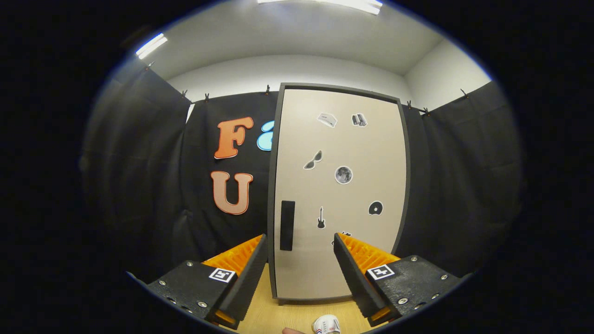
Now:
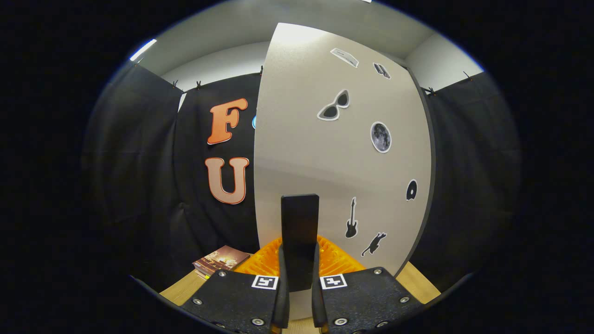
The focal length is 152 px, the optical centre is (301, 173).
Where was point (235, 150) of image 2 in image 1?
[241, 166]
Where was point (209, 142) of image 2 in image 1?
[215, 156]
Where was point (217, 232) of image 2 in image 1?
[217, 239]
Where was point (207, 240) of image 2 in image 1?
[207, 246]
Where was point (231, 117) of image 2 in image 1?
[238, 134]
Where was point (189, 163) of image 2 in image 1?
[195, 173]
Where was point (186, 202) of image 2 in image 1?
[191, 208]
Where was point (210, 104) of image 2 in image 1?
[218, 119]
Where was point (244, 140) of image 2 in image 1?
[249, 158]
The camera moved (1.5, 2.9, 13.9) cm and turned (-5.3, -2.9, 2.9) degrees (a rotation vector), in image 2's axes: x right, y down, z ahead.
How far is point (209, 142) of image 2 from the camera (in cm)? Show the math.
Same point in image 1: (215, 156)
Lens distortion: too large to triangulate
Depth by eye ≈ 75.2 cm
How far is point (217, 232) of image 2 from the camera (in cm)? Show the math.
Same point in image 1: (217, 239)
Lens distortion: too large to triangulate
Depth by eye ≈ 77.8 cm
